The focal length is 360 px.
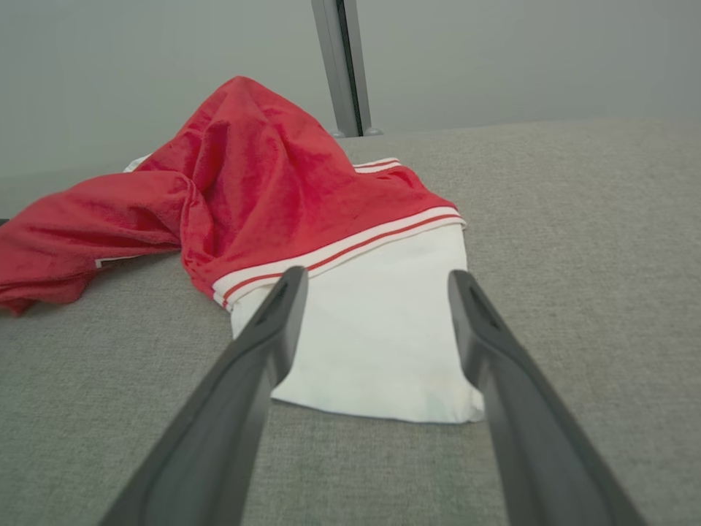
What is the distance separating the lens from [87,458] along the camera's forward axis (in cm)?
16.2

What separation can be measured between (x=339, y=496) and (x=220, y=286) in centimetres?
11.4

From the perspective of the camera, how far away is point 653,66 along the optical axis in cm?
48.4

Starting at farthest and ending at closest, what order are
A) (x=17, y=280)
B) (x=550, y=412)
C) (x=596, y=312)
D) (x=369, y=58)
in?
(x=369, y=58)
(x=17, y=280)
(x=596, y=312)
(x=550, y=412)

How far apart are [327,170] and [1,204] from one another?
37.0cm

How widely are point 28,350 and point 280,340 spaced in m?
0.215

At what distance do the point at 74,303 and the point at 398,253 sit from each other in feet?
0.671

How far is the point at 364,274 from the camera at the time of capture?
0.201 meters

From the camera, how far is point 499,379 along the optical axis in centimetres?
7.0

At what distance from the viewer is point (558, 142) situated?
295 millimetres

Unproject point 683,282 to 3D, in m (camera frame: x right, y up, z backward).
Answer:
(0.176, -0.010, -0.169)

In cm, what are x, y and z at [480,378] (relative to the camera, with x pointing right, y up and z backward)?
(2.9, -2.6, -7.9)

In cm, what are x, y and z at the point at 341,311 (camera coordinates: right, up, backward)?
(-0.5, -2.5, -18.6)

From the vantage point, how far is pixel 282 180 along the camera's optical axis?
8.97 inches

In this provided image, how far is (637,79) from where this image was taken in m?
0.500

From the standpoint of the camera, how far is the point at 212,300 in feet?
0.700

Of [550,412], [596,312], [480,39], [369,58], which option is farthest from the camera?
[369,58]

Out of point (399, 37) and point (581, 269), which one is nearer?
point (581, 269)

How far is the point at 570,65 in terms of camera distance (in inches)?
20.01

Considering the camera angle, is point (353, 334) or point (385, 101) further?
point (385, 101)

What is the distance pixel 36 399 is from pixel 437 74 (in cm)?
60.6

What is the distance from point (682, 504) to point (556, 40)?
1.948 feet
